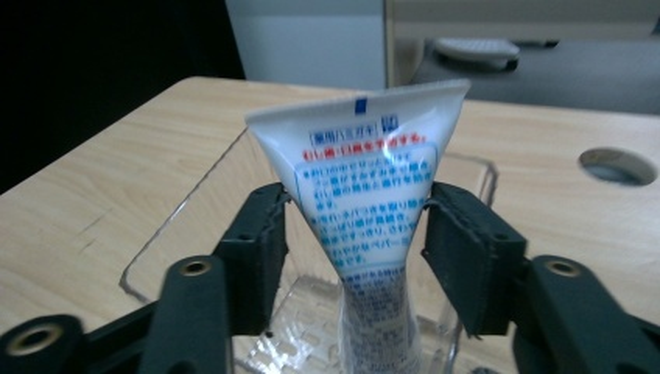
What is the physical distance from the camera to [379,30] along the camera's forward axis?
1.242 meters

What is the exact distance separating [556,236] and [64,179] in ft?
1.509

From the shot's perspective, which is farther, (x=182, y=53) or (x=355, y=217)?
(x=182, y=53)

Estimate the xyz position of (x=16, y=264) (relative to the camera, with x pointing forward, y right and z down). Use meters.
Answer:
(0.277, -0.258, 0.064)

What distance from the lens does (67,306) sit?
0.238 meters

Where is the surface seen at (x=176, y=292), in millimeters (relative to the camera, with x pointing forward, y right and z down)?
(60, -27, 19)

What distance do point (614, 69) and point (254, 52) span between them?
1.581 meters

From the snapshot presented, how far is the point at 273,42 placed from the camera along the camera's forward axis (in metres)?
1.428

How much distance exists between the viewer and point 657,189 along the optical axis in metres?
0.243

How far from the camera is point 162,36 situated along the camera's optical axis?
4.242 feet

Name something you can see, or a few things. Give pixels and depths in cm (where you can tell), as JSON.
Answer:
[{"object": "white tube", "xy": [366, 203], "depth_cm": 8.7}, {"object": "clear plastic box", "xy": [179, 226]}]

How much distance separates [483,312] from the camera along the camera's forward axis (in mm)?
71

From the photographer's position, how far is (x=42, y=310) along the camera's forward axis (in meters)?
0.238

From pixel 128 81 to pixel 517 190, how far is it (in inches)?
54.48

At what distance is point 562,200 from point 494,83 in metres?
1.469

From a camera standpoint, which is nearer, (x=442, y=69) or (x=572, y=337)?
(x=572, y=337)

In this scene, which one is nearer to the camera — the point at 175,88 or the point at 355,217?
the point at 355,217

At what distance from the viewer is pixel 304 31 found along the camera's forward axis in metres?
1.349
